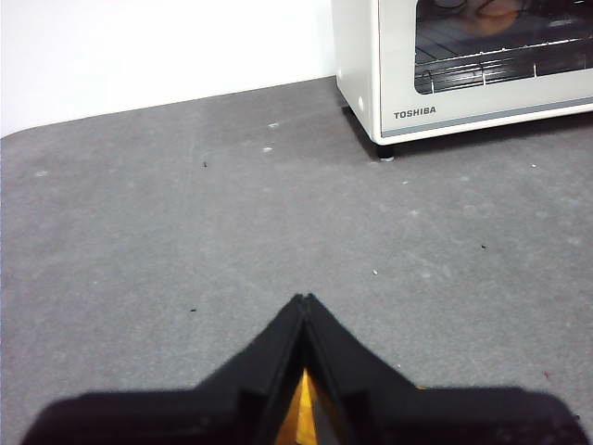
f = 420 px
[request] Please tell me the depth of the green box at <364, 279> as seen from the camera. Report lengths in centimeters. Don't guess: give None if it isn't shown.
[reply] None
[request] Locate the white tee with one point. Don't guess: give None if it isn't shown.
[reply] None
